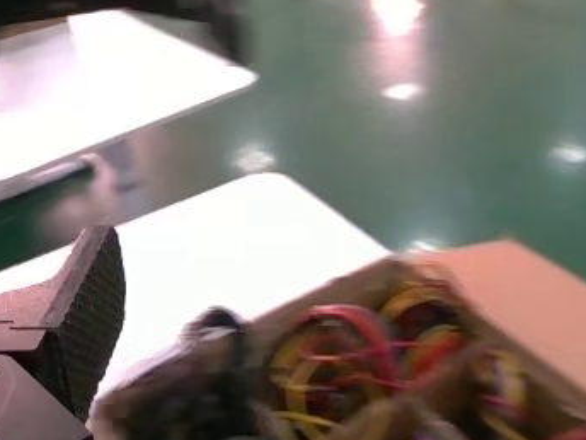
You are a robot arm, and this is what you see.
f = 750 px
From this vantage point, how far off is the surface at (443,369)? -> 49.4 cm
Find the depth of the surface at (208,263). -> 101.0 cm
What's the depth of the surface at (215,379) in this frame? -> 48.9 cm
